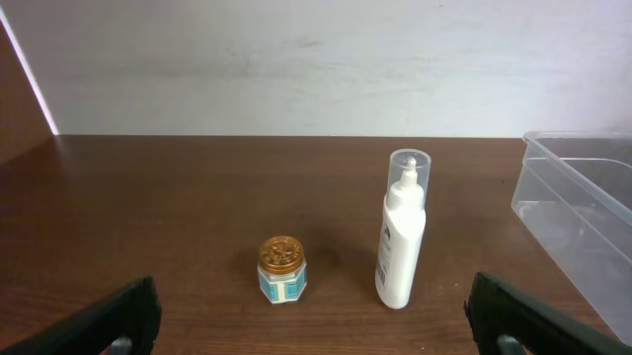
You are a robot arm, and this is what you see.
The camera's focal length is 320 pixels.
Work out how far the gripper fingertips are from the container at (571, 203).
Options: 54.9 cm | 151.2 cm | 33.1 cm | 91.1 cm
Answer:
33.1 cm
Whether the gold lid at (281, 257) is to the gripper's right.
Options: Yes | No
Answer:
No
Tool tip moves 8 cm along its heading. Still short of the gold lid at (281, 257) afterwards?
Options: No | Yes
Answer:
Yes
